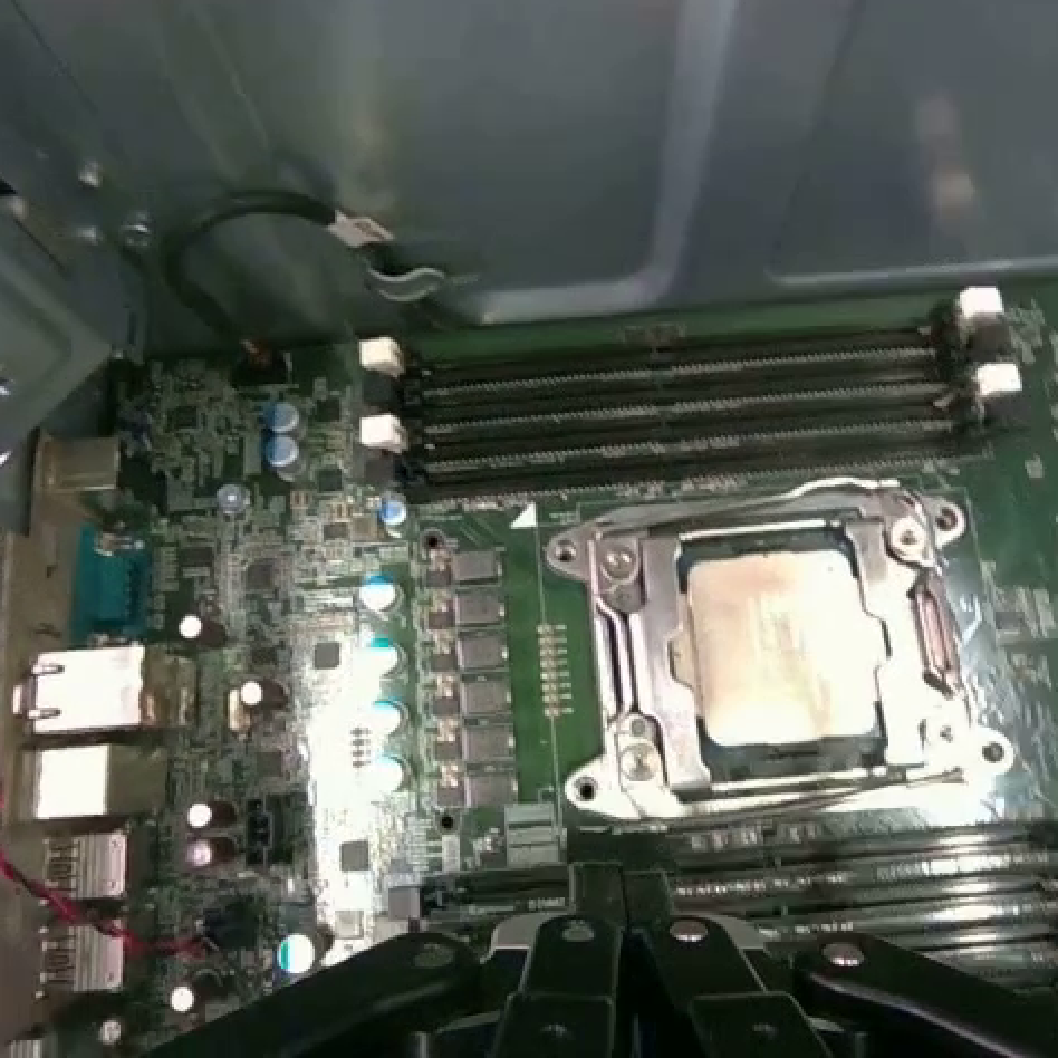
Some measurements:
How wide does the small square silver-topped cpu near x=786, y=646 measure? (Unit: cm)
I'd estimate 4.4 centimeters.
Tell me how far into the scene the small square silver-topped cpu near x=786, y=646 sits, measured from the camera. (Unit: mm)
Depth: 205 millimeters.
